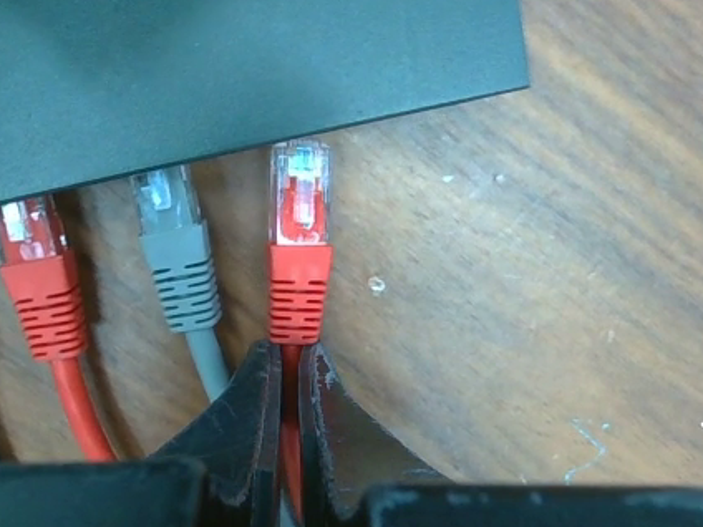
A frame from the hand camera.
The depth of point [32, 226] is 12.5 cm.
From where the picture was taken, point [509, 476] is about 16.4 cm away.
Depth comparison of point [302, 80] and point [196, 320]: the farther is point [196, 320].
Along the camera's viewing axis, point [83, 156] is 11.3 cm out.
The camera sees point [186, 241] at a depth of 13.1 cm.
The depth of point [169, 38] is 11.1 cm.
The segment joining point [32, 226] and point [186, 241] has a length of 3.1 cm.
